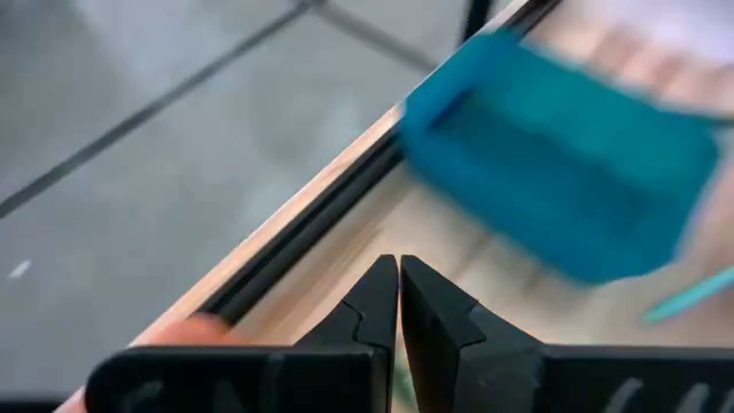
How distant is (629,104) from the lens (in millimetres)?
272

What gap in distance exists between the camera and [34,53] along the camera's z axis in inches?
70.83

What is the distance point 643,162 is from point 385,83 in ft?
4.64

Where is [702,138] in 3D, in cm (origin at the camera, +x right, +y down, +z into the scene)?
(22.5, -4.8, 24.9)

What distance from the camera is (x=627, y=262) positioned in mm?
215

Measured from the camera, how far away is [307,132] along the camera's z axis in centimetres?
147.8

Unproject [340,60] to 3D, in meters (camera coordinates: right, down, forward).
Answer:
(-0.134, -0.681, 1.688)

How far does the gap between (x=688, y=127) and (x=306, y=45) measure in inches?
68.35

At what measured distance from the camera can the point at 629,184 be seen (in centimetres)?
29.8

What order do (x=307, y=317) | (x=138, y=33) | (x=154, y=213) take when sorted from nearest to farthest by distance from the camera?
(x=307, y=317) < (x=154, y=213) < (x=138, y=33)

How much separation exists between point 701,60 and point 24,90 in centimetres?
233.1

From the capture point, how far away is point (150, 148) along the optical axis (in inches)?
57.62

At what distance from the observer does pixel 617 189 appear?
29.6 cm

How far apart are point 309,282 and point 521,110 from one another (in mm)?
241

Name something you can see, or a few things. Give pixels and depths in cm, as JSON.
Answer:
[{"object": "dark rail", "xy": [287, 248], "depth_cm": 26.9}]

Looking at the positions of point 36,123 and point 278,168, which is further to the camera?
point 36,123

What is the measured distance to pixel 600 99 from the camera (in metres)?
0.28

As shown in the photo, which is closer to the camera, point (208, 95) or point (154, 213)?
point (154, 213)
